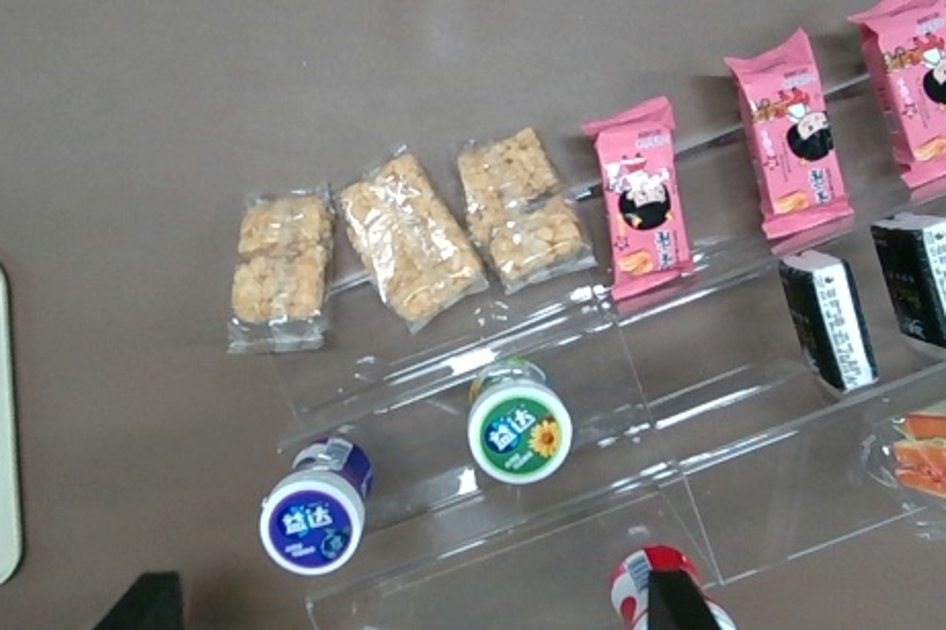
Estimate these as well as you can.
If this photo were flipped top-to-bottom, would the blue-lidded canister be to the left or right of the green gum?
Answer:
Left.
Suppose the picture is rotated 270 degrees counterclockwise. Is the blue-lidded canister then in the bottom or top half?
Answer:
Top.
